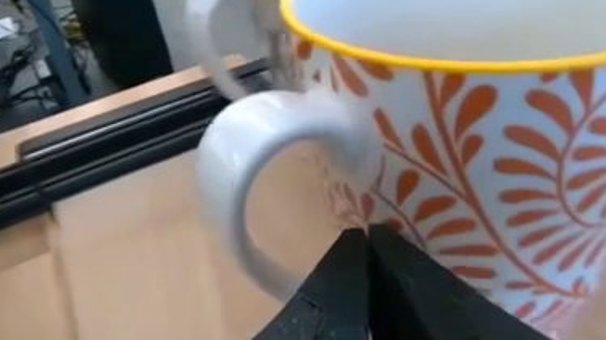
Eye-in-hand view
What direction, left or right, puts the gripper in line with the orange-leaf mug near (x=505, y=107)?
Right
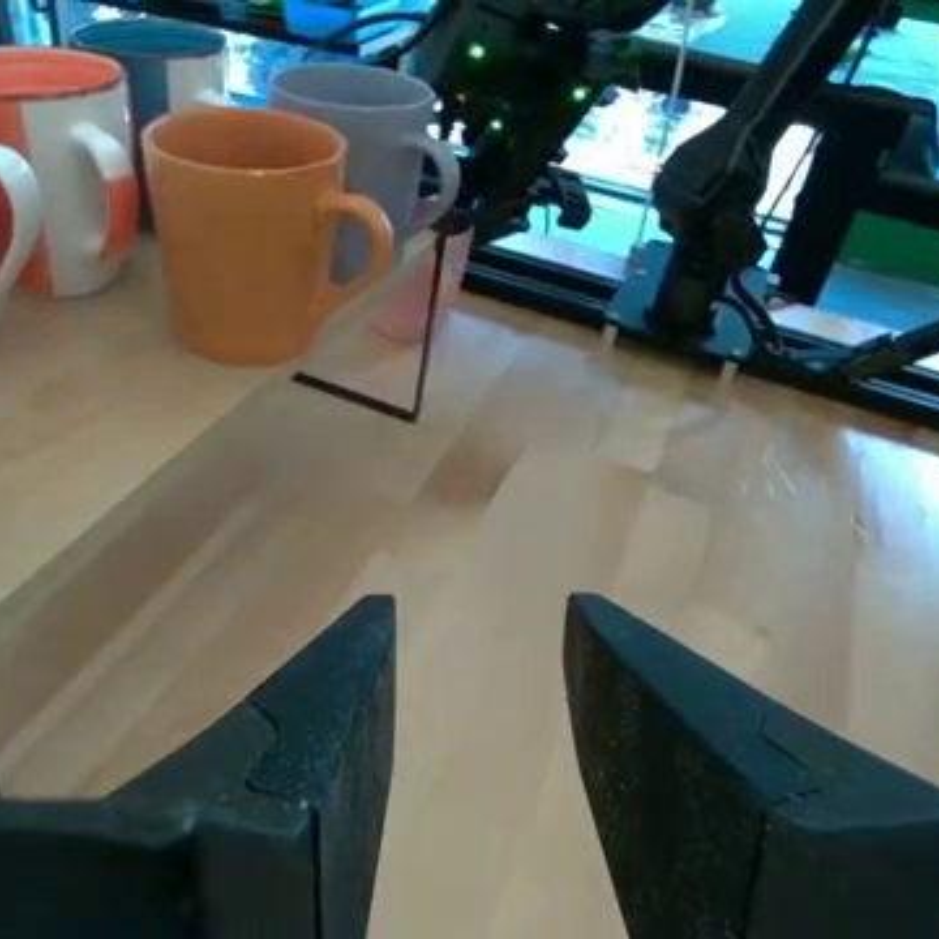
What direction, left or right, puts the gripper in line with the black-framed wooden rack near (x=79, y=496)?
Left
